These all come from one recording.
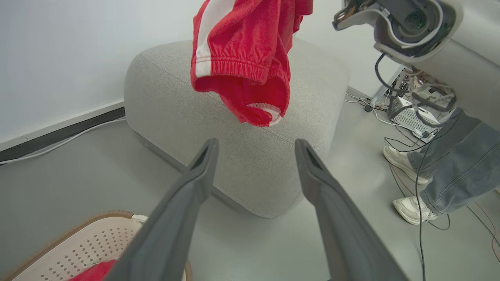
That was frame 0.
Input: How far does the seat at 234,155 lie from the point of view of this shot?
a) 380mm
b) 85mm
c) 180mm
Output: a
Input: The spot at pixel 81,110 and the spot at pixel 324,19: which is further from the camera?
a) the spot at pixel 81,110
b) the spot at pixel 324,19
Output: b
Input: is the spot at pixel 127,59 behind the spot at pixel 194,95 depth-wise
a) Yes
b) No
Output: a
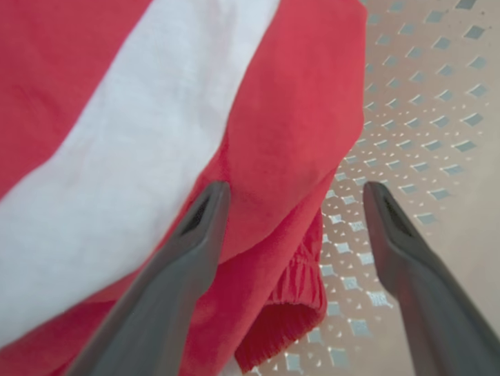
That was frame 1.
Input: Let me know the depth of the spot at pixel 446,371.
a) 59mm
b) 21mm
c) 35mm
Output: a
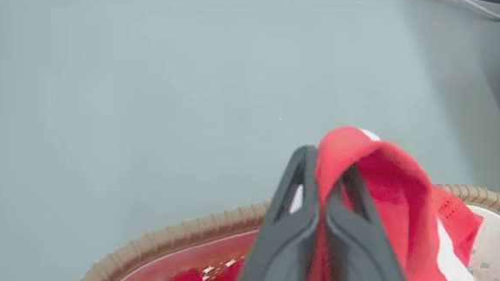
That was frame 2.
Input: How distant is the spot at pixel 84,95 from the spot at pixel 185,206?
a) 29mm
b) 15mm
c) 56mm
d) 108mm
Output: d
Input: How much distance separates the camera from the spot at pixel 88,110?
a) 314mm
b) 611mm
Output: a
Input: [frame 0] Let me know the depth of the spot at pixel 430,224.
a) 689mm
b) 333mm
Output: a
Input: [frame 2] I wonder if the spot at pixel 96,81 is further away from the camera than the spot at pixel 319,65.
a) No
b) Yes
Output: a
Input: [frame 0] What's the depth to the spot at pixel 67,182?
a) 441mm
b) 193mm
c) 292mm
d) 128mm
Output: a
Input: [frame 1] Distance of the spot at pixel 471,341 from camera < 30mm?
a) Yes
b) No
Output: b
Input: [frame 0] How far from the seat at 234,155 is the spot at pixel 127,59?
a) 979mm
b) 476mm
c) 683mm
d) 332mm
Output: b
